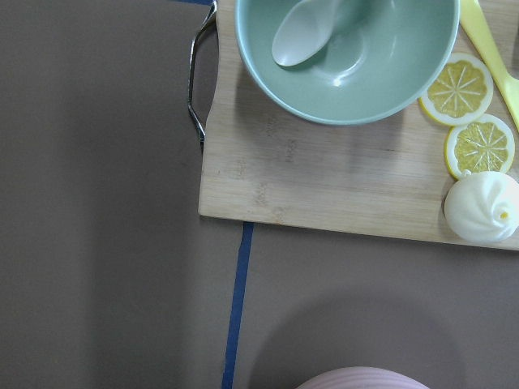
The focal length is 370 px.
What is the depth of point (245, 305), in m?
0.336
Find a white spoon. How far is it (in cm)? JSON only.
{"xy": [303, 32], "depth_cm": 26.9}
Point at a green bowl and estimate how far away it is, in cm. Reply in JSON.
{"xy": [388, 49], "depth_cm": 27.0}
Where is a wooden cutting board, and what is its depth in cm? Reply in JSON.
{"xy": [375, 178], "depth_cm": 31.5}
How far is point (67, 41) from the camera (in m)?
0.310
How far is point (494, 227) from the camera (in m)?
0.285
